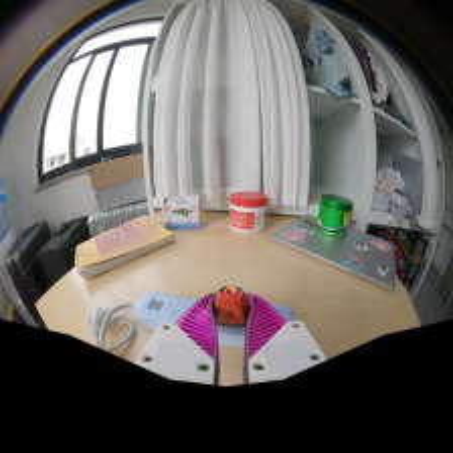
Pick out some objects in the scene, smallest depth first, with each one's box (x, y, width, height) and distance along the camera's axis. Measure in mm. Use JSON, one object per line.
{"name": "light blue power strip", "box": [135, 291, 158, 55], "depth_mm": 181}
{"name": "gray laptop with stickers", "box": [271, 216, 123, 75], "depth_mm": 279}
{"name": "yellow book", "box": [75, 216, 99, 63], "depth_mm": 355}
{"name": "green jar", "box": [318, 194, 36, 43], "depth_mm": 361}
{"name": "white jar with red lid", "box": [231, 192, 36, 41], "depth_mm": 421}
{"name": "small white box", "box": [162, 194, 42, 35], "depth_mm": 466}
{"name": "cardboard box", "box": [89, 154, 57, 56], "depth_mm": 709}

